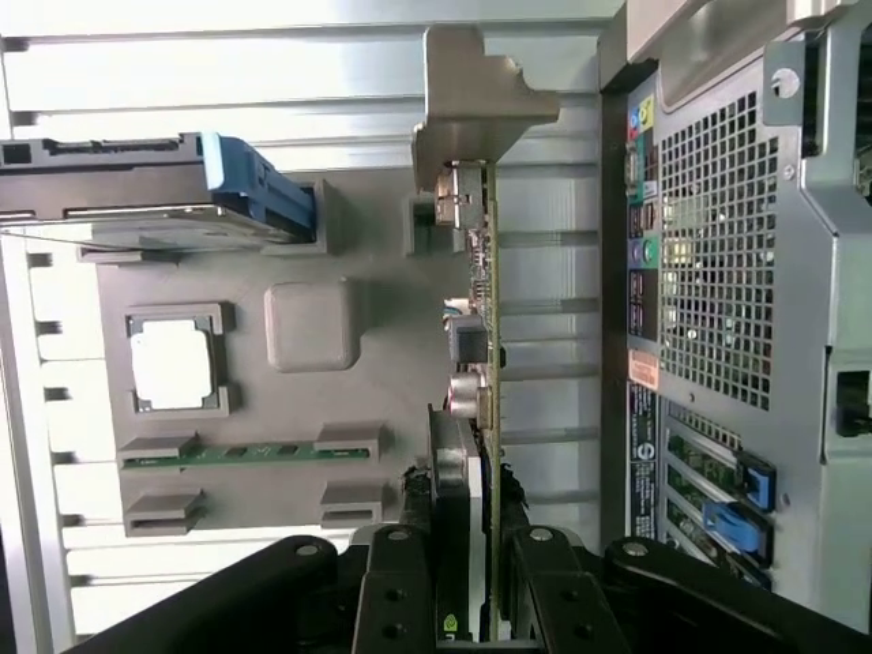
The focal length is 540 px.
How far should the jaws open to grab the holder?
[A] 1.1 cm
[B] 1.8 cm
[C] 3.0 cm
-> C
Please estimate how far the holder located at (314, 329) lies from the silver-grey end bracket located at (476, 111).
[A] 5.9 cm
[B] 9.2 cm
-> B
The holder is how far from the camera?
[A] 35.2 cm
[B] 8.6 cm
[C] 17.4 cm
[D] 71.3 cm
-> C
